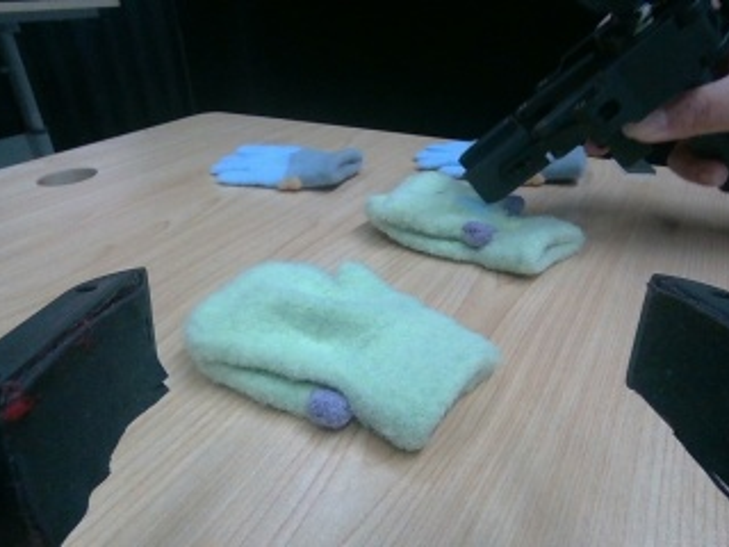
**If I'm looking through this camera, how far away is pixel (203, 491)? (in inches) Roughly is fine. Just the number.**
6

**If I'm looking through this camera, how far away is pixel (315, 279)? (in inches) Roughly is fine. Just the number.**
9

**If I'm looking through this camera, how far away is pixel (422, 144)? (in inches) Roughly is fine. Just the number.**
19

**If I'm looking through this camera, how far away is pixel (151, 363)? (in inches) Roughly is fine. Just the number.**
4

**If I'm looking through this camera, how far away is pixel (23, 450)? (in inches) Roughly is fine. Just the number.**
2

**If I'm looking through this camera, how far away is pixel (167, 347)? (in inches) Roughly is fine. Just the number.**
8

